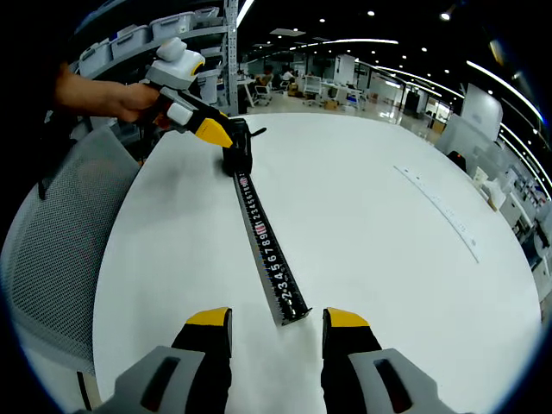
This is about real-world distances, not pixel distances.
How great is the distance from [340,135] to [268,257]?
437 mm

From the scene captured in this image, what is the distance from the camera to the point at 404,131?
673 millimetres

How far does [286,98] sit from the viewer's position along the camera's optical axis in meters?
4.253

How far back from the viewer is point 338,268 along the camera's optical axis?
0.179 metres

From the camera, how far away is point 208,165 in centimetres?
31.6

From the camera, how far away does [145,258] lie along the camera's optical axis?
173 mm

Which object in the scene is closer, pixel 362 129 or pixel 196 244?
pixel 196 244

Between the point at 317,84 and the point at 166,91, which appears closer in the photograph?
the point at 166,91

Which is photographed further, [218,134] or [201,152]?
[201,152]

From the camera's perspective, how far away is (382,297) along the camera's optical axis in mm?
155

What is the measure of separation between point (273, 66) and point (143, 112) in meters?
5.953

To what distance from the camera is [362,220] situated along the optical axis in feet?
0.755

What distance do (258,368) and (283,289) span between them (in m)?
0.075

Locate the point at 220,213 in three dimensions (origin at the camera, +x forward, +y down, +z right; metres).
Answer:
(0.228, -0.009, -0.076)

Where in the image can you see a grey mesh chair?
(60, 250)

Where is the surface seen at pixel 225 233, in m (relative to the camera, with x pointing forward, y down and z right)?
(0.206, 0.015, -0.062)

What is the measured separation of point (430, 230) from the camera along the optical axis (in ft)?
0.729

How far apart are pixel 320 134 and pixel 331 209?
305 millimetres
